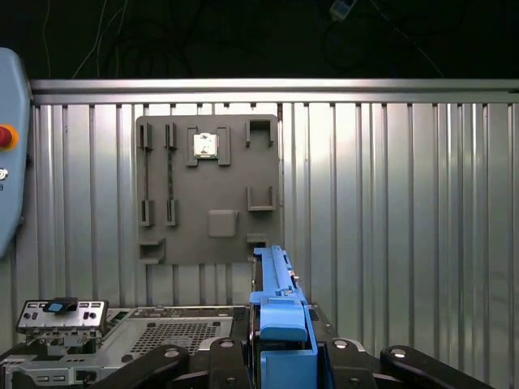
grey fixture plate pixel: (206, 190)
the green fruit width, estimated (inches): Not visible.
